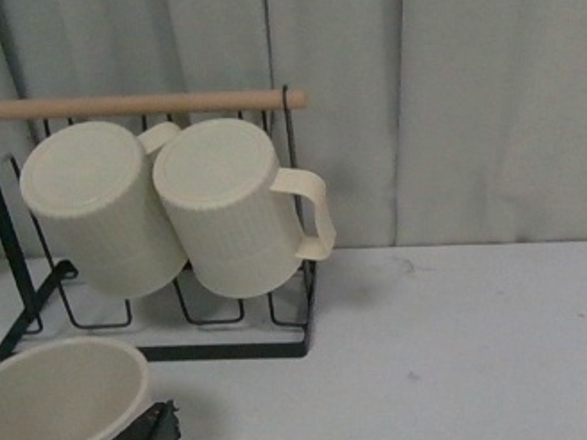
Let me know whether the cup at (224, 188) exceeds 4 cm in width. Yep.
